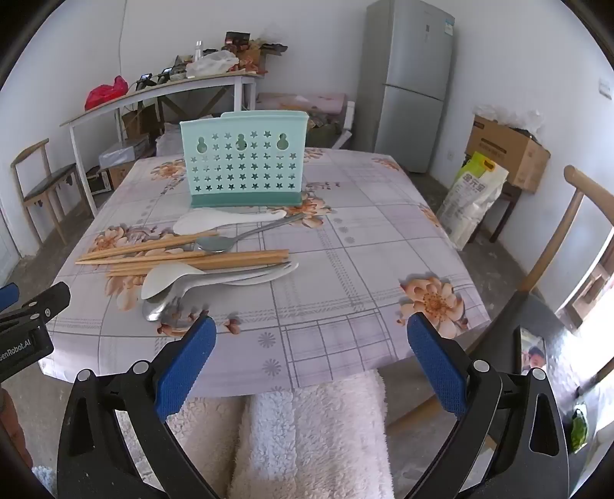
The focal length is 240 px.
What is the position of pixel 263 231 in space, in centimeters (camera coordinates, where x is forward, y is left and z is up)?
(30.5, 6.7, 2.8)

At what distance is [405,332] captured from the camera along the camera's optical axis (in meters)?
0.20

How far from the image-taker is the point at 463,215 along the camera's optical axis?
1.00m

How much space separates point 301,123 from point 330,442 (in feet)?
1.14

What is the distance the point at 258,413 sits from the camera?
153 mm

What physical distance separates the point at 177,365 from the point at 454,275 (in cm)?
30.8

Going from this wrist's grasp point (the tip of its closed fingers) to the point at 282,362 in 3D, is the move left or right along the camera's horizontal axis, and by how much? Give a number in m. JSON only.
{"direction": "left", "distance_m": 0.027}

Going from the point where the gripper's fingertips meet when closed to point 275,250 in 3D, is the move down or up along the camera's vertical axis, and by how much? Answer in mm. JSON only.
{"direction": "up", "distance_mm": 39}

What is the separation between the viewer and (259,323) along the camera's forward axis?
199 mm

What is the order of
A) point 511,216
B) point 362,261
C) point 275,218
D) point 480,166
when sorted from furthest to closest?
point 511,216 → point 480,166 → point 275,218 → point 362,261

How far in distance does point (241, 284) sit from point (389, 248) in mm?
191

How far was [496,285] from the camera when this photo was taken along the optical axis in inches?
36.52

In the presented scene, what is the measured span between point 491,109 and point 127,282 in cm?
164.0

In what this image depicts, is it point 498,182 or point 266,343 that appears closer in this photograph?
point 266,343

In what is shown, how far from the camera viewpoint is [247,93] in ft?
5.33

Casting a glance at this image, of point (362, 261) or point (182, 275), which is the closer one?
point (182, 275)

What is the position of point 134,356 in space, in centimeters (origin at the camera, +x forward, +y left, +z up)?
(14.8, 16.1, -9.3)

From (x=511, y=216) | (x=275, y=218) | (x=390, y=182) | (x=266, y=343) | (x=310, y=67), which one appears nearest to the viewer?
(x=266, y=343)

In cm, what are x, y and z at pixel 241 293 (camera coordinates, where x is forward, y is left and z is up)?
(22.3, 7.2, -4.1)

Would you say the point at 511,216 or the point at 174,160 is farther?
the point at 511,216

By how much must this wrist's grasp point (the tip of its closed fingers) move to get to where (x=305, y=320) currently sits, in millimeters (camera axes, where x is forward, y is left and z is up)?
(77, 9, -25)

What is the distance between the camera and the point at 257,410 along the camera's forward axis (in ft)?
0.51

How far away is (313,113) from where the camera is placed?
5.565ft

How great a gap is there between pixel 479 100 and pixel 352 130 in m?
1.22

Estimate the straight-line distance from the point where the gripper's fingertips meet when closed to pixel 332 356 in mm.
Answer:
75

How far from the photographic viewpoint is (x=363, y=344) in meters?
0.19

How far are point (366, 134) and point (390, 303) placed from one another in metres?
1.90
